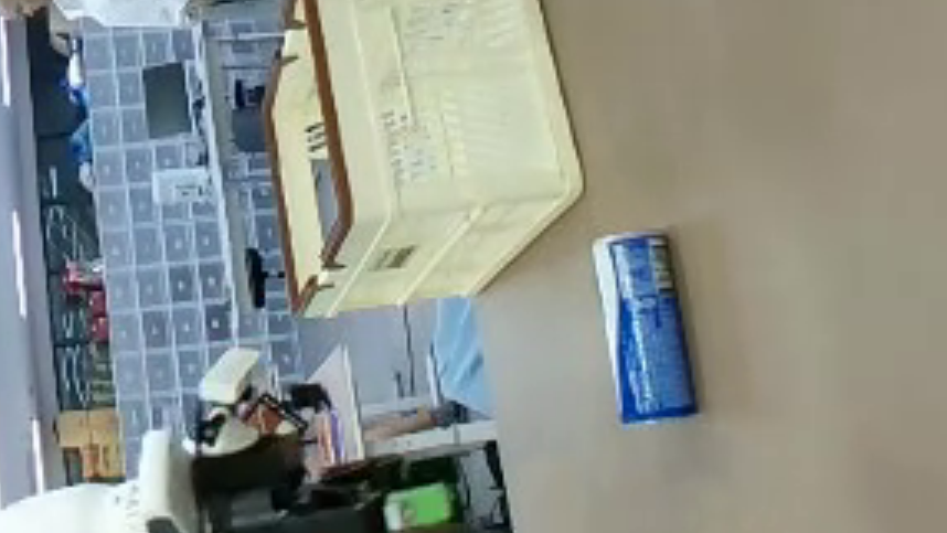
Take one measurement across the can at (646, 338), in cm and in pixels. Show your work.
Real span: about 12.7 cm
Edge pixels: (630, 236), (660, 419)
Apparent span = sqrt((660 - 630)^2 + (419 - 236)^2) = 185 px
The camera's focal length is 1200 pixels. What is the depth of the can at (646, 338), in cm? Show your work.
Distance from the camera = focal length * real span / apparent span = 1200 * 12.7 / 185 = 82.4 cm
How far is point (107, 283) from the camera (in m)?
5.79
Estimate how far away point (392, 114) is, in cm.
93.6
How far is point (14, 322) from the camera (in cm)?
575.8
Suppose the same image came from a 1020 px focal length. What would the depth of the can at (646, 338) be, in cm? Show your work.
Distance from the camera = focal length * real span / apparent span = 1020 * 12.7 / 185 = 70.0 cm
